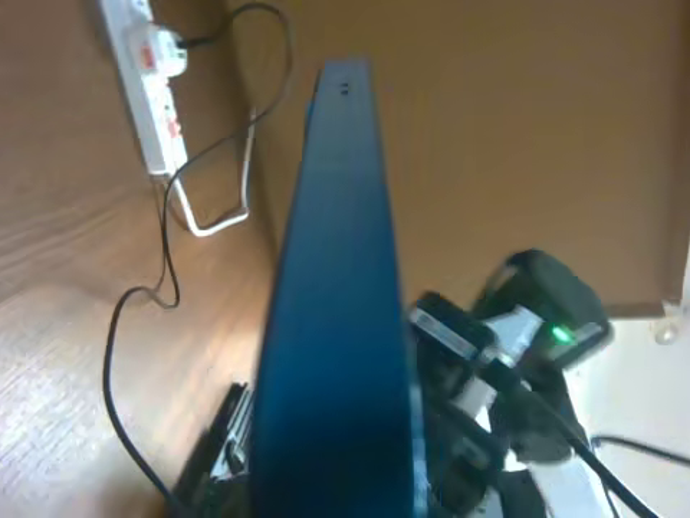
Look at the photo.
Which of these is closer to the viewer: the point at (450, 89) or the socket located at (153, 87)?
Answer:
The point at (450, 89) and the socket located at (153, 87) differ in depth, and the closer of them is the socket located at (153, 87).
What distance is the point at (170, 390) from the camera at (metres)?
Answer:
In camera coordinates, the point at (170, 390) has a depth of 0.537 metres.
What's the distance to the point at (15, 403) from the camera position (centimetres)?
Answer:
Relative to the camera, the point at (15, 403) sits at a depth of 33.5 centimetres.
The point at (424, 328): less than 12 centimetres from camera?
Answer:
Nope
